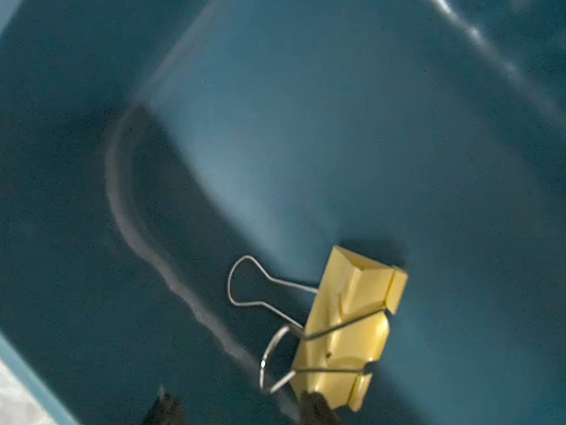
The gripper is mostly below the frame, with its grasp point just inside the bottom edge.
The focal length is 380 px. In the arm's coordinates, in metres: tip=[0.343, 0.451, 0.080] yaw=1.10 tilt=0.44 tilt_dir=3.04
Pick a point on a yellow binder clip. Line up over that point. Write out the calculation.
Yellow binder clip: at (342, 337)
Spot straight below the gripper: (267, 327)
Error right in the picture ≈ 0.026 m
Error up in the picture ≈ 0.003 m
Picture right, in the arm's axes = (cos(yaw), sin(yaw)) = (cos(1.10), sin(1.10)) = (0.454, 0.891)
Picture up, in the arm's axes = (-sin(yaw), cos(yaw)) = (-0.891, 0.454)
Move = error right × picture right + error up × picture up = 0.026 × (0.454, 0.891) + 0.003 × (-0.891, 0.454) = (0.009, 0.025) m
Goal = tip + move = (0.343, 0.451) + (0.009, 0.025) = (0.352, 0.476) m
Distance to move = √(0.009² + 0.025²) = 0.027 m
Already lined up (within 0.02 m)? 0.027 ≥ 0.02, so no
